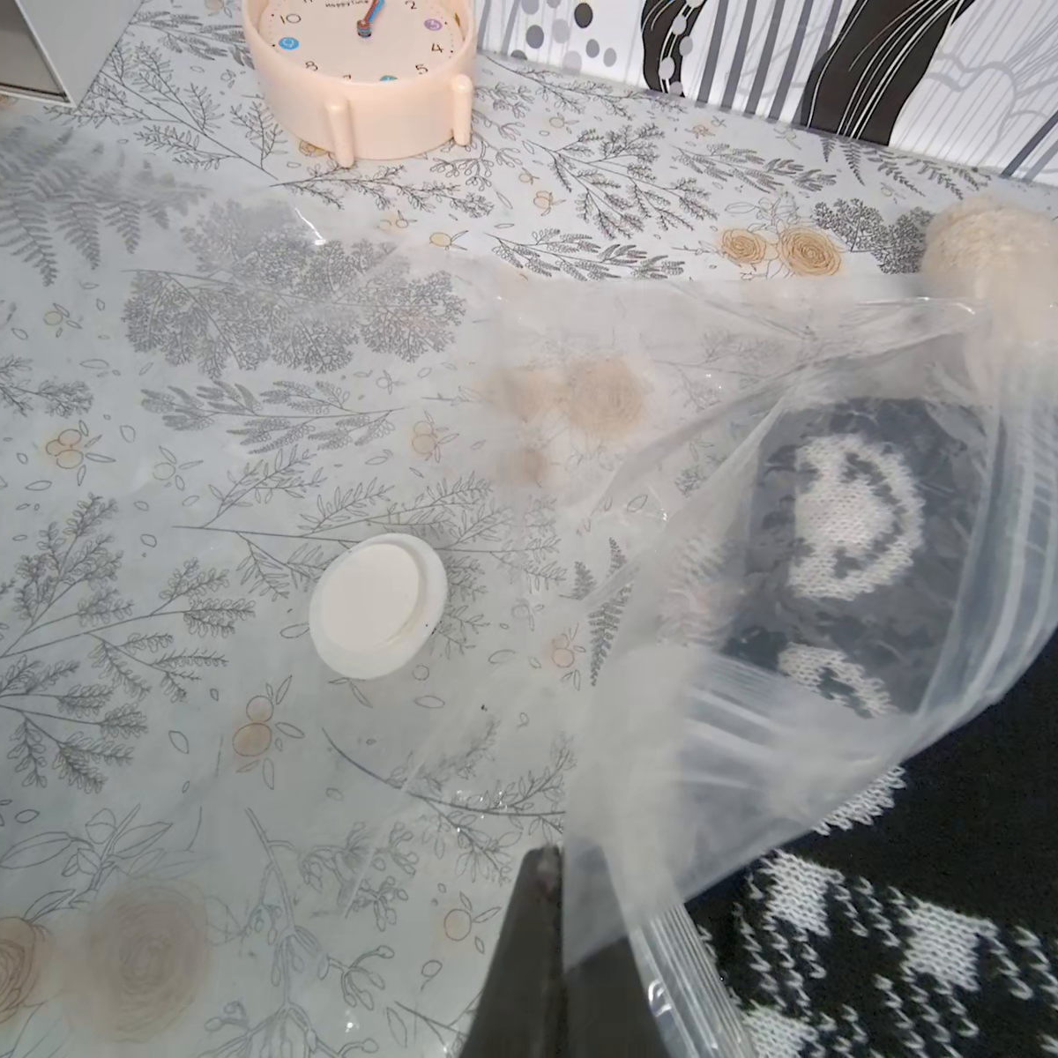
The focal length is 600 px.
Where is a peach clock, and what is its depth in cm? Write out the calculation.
Location: (362, 68)
Opposite edges: (261, 82), (472, 82)
Size in the image = 472 − 261 = 211 px
Real size ≈ 11.2 cm
Distance = focal length × real size ÷ size in the image = 600 × 11.2 ÷ 211 = 31.8 cm
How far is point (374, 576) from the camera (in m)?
0.240
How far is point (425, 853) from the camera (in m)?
0.209
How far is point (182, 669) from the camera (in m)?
0.222
